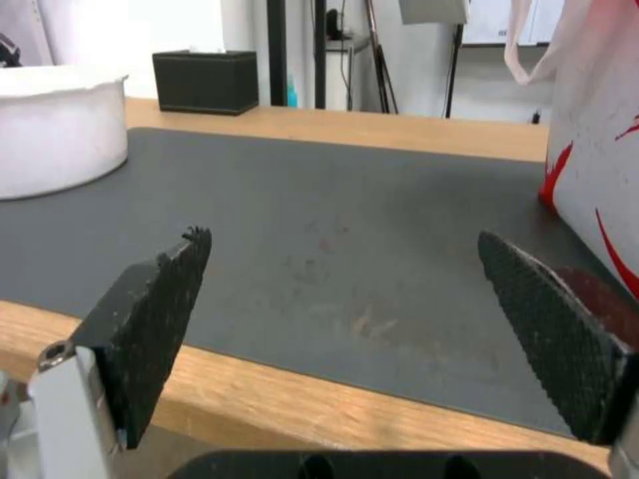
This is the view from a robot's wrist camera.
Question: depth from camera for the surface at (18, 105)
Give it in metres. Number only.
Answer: 0.329

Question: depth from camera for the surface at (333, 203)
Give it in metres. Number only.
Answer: 0.370

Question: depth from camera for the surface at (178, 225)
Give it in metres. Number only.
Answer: 0.333

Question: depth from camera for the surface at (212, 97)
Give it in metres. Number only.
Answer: 0.702

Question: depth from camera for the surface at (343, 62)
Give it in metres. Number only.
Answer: 1.745

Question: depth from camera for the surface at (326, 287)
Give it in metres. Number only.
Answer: 0.260

